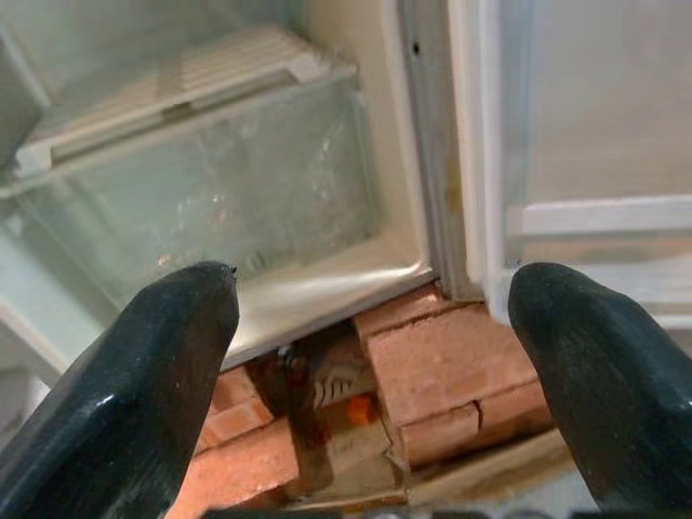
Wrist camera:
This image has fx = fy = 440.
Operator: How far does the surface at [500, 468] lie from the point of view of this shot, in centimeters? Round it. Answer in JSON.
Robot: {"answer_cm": 53}
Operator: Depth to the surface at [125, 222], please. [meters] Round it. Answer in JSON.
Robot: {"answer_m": 0.46}
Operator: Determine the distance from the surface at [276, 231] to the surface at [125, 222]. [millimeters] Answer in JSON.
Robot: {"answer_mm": 165}
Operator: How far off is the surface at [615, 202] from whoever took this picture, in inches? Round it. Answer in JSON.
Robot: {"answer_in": 12}
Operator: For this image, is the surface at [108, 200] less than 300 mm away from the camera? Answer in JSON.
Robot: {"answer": false}
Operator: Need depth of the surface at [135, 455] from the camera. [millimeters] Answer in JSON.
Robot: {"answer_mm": 61}
